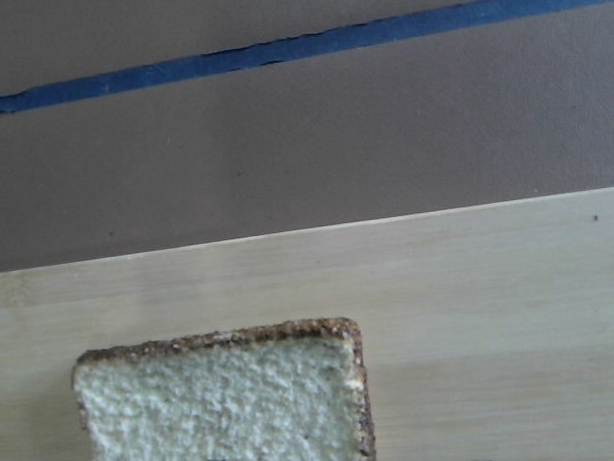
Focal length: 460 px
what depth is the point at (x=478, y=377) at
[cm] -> approx. 16.8cm
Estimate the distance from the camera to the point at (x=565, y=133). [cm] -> approx. 18.1cm
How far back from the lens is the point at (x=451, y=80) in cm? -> approx. 18.8cm
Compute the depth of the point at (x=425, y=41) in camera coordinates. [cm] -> approx. 19.0cm
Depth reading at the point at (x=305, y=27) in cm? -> approx. 19.7cm
